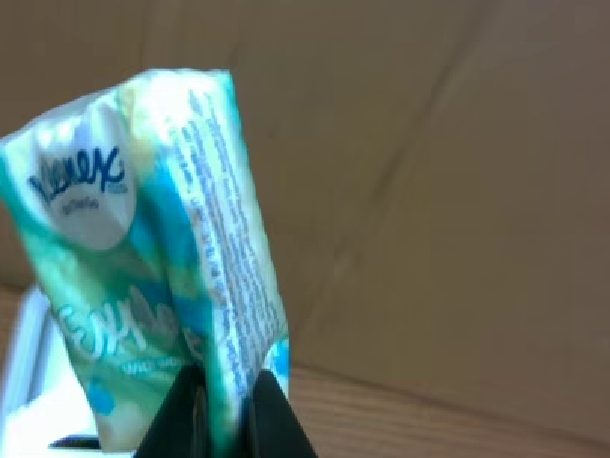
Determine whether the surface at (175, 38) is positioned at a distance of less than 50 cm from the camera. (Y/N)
Y

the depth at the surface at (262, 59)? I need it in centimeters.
It's about 23.0 cm away.

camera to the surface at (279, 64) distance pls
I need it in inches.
9.1 in.

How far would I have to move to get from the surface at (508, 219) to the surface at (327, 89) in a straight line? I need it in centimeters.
It comes to 13.0 cm.

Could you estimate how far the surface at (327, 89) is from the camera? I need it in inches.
The surface at (327, 89) sits about 9.4 in away.

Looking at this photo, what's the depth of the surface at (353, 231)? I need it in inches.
11.8 in.

